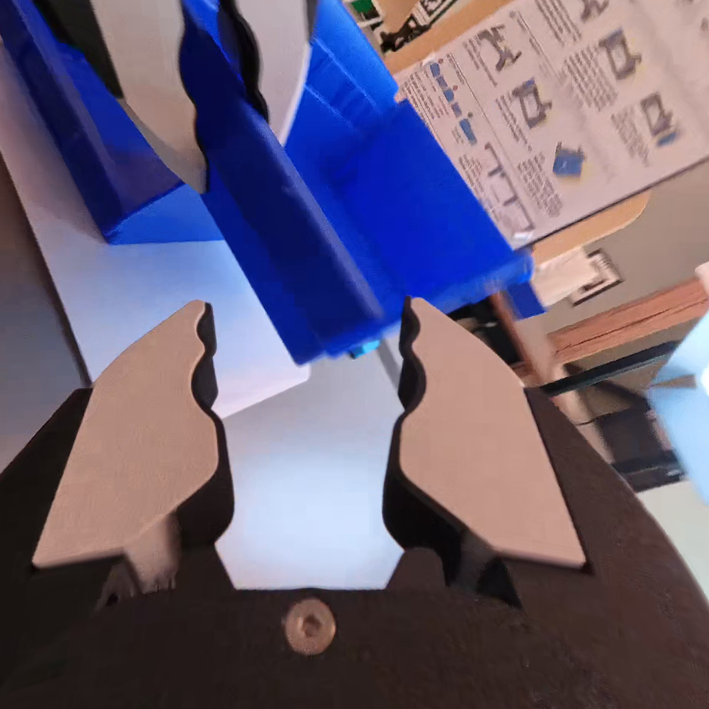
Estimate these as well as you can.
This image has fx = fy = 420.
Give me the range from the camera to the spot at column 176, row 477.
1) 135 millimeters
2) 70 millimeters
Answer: 2) 70 millimeters
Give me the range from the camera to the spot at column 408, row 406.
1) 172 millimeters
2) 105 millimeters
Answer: 2) 105 millimeters
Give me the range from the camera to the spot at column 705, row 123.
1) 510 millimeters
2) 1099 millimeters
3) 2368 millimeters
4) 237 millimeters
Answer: 1) 510 millimeters
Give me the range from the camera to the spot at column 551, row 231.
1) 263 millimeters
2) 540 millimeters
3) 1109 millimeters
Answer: 2) 540 millimeters
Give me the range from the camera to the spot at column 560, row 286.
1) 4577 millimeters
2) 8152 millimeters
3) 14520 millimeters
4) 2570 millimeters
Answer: 4) 2570 millimeters
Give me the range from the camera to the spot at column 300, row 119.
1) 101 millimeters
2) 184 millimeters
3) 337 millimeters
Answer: 3) 337 millimeters
